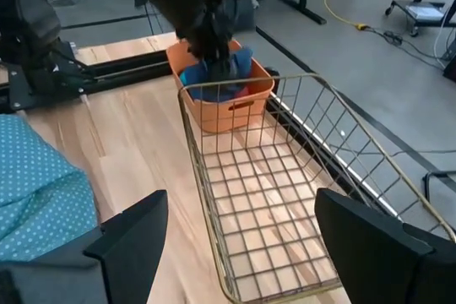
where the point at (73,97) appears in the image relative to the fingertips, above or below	above
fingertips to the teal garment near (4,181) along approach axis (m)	0.20
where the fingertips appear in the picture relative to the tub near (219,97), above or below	below
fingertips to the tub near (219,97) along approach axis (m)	0.36
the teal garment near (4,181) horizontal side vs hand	left
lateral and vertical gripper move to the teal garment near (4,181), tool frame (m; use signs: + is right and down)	(-0.28, 0.09)
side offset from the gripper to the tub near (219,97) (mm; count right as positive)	-13
